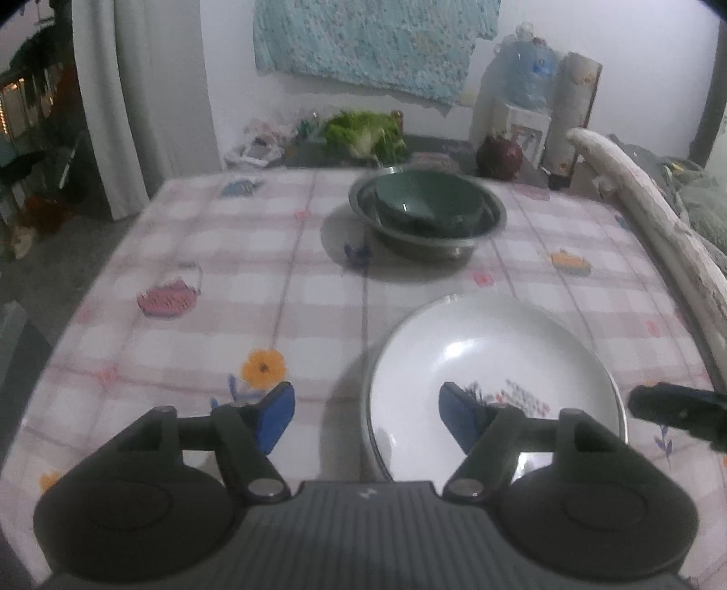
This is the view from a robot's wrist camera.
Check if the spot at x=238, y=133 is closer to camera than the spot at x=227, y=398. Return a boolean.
False
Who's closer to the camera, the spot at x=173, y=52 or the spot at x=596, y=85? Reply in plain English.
I'd say the spot at x=173, y=52.
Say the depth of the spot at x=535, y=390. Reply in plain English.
The spot at x=535, y=390 sits about 23.4 cm away.
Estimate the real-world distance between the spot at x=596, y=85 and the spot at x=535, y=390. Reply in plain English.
It's about 208.3 cm.
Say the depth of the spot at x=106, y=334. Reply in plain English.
26.1 cm or so.
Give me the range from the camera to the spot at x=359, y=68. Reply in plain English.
Estimated at 158.3 cm.
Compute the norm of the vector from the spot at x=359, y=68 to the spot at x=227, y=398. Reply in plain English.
About 197.8 cm.
